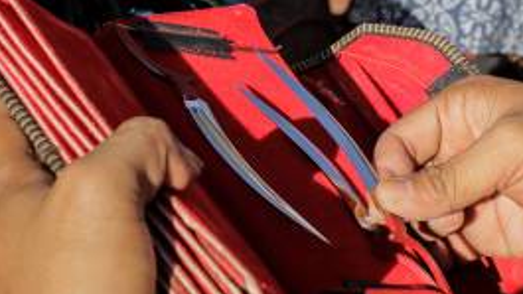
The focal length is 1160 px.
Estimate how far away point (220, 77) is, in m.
0.47
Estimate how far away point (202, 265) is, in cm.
39.1
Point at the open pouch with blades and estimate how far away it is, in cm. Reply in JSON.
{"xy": [255, 184], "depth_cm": 42.9}
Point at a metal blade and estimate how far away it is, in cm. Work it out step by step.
Position in the image: (241, 164)
Edges: (184, 97), (326, 243)
Apparent size = √((326 − 184)² + (243 − 97)²) = 204 px
True size ≈ 7.7 cm
Depth = focal length × true size ÷ apparent size = 1160 × 7.7 ÷ 204 = 43.8 cm
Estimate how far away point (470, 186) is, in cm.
45.8
